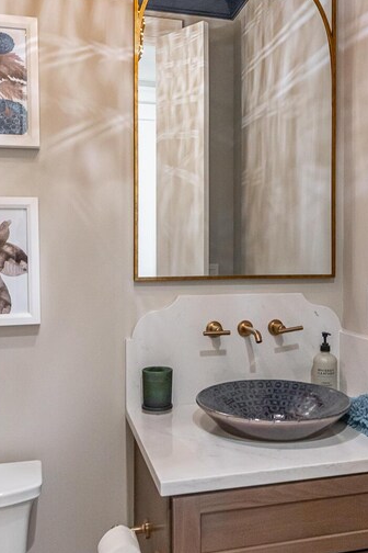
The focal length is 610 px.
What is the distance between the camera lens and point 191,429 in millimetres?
1685

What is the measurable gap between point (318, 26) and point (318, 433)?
1.29 m

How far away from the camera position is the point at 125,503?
1.92 meters

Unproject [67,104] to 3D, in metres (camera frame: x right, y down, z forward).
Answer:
(-0.34, -0.51, 1.82)

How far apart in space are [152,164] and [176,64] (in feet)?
1.05

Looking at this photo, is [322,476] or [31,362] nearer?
[322,476]

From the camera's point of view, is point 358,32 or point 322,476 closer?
point 322,476

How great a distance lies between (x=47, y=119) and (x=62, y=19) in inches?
11.7

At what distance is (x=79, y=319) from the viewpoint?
1.86 meters

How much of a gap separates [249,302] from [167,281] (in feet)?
0.91

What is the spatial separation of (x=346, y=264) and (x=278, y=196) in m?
0.33

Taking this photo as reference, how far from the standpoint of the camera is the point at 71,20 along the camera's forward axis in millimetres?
1809

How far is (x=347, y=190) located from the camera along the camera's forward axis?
201 centimetres

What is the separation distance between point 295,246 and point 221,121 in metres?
0.47

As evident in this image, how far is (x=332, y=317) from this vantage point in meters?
2.04

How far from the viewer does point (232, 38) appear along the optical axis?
1.93m

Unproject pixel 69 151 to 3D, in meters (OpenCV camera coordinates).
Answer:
(-0.34, -0.37, 1.83)

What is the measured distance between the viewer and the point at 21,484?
164cm

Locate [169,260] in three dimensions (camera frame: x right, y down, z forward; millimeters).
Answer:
(-45, -50, 1910)

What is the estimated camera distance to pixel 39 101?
5.90 ft
